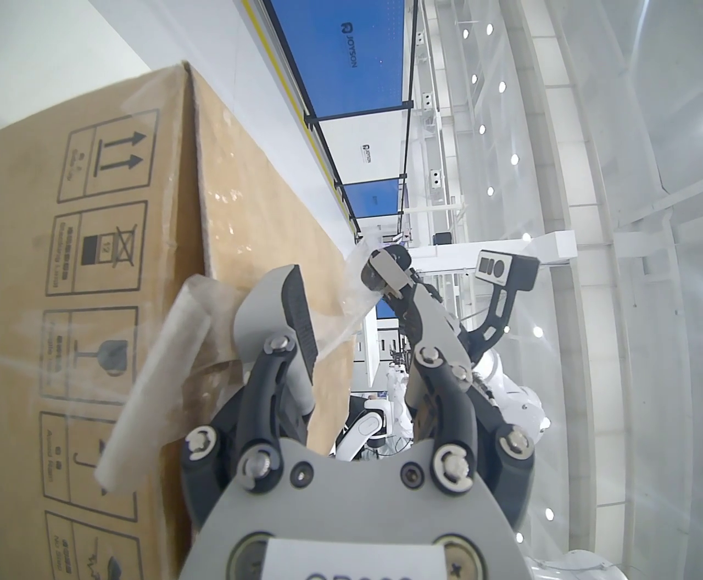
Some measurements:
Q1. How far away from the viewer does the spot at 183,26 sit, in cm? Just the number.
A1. 105.6

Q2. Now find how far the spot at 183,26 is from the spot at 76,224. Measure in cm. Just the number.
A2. 163.8

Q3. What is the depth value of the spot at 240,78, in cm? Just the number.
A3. 155.2

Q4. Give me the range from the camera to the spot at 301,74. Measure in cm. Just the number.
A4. 226.2

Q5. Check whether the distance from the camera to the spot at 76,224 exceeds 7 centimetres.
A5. Yes

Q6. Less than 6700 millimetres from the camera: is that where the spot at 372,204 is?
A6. Yes

